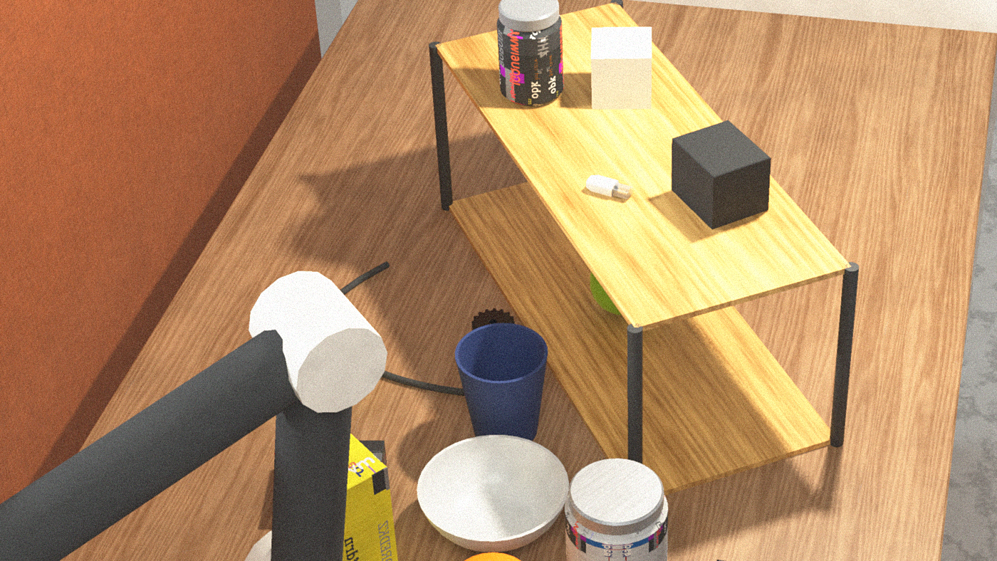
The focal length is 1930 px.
[request] How far do you reckon the jar located at (616, 513) is from the block located at (621, 67)? (in m) No need to be exact. Return JSON.
[reply] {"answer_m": 0.5}
[request] Verify: width of the block located at (621, 67) > 0.04 metres? Return JSON.
[reply] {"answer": true}
[request] which is nearer, the block located at (621, 67) or the jar located at (616, 513)
Return JSON.
[reply] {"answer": "jar"}
